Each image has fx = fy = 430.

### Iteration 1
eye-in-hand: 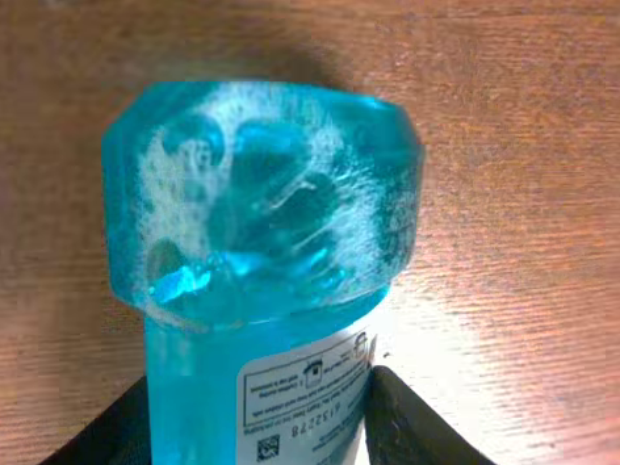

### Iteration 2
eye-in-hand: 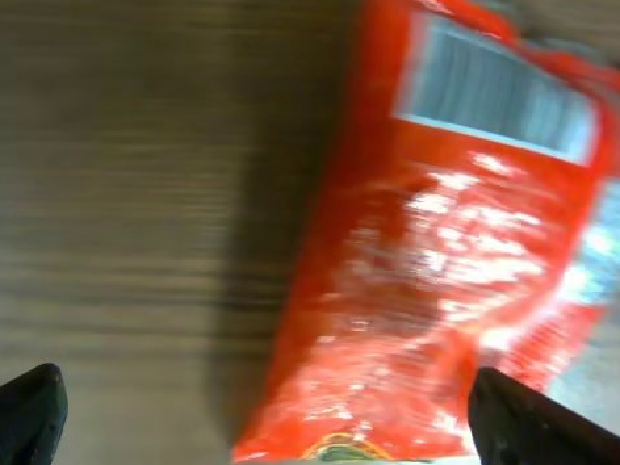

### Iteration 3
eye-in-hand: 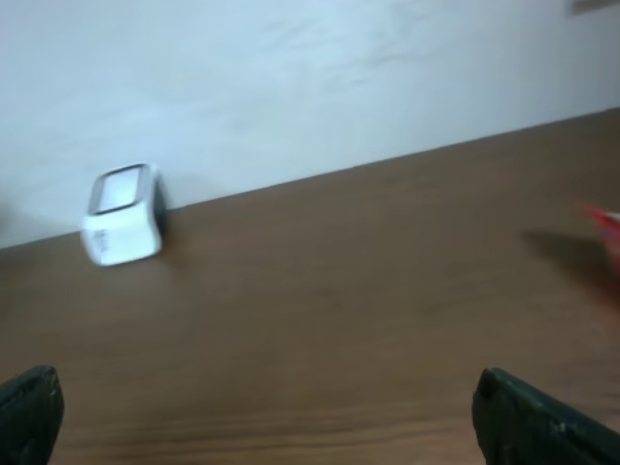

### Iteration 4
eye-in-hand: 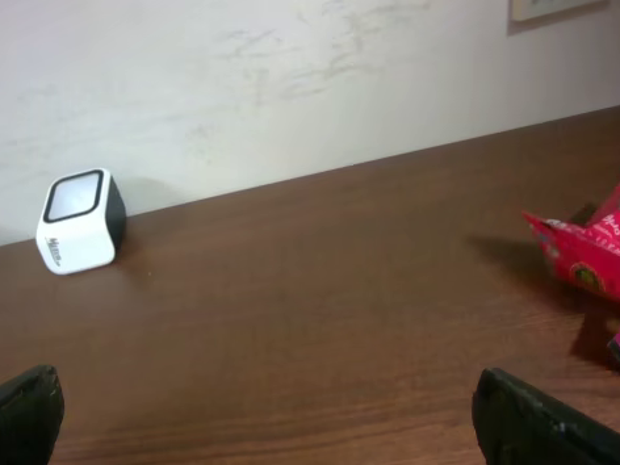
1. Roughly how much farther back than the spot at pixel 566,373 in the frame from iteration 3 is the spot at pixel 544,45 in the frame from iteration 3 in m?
~0.289 m
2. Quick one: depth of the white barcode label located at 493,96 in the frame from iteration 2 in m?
~0.107 m
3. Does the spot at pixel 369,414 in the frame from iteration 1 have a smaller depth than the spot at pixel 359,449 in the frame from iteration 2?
yes
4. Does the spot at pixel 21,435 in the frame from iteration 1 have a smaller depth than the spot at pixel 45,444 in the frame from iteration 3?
no
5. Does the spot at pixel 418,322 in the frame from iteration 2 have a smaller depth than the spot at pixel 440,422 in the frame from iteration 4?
yes
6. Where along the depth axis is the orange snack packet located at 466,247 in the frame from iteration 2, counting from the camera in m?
~0.115 m
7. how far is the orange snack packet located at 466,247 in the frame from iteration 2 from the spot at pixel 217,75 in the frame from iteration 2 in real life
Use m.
~0.082 m
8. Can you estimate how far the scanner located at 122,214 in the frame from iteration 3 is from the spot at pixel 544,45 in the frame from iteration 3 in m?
~0.570 m
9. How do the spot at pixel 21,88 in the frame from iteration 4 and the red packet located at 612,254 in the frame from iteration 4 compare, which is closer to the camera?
the red packet located at 612,254 in the frame from iteration 4
